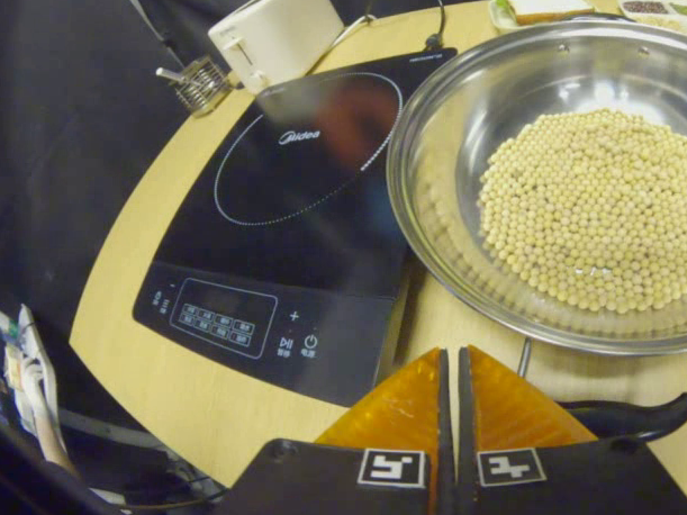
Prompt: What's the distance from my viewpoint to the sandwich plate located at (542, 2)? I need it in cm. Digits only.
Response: 29.9

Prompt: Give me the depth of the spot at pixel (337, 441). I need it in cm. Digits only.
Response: 9.1

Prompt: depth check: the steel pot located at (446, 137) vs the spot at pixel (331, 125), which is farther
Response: spot at pixel (331, 125)

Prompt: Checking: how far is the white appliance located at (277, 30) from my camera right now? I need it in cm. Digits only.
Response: 41.5

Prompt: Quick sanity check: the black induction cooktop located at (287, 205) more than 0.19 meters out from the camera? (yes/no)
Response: Yes.

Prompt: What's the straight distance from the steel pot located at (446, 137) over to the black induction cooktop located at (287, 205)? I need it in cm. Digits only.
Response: 12.9

